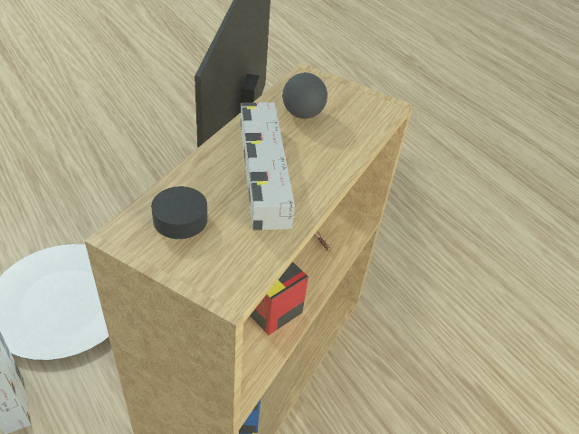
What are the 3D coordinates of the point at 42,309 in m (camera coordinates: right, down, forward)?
(-0.440, 0.166, 1.015)

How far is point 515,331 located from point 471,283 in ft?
0.410

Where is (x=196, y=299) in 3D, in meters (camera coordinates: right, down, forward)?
(-0.084, 0.075, 0.514)

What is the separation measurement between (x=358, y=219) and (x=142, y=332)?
1.400 feet

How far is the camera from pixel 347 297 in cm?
107.4

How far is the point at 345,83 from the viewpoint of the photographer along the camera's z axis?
0.795 metres

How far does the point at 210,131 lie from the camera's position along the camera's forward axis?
2.831ft

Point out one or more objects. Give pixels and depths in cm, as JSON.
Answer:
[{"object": "cap", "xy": [179, 212], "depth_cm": 56.1}, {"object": "ball", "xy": [305, 95], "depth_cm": 68.6}, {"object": "plate", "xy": [51, 305], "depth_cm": 102.4}, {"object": "box", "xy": [266, 167], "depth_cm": 60.0}]

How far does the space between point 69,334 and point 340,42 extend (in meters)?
1.258

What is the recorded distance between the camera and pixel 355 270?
101.7 cm

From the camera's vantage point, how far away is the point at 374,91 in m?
0.786

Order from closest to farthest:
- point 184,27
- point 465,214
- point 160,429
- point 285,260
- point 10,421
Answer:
1. point 285,260
2. point 160,429
3. point 10,421
4. point 465,214
5. point 184,27

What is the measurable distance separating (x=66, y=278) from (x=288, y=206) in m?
0.669

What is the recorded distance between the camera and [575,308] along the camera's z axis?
1.121 metres

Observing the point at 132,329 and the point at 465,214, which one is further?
the point at 465,214

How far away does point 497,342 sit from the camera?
1.050m

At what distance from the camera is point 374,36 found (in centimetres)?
186.5

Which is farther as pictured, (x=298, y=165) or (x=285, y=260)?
(x=298, y=165)
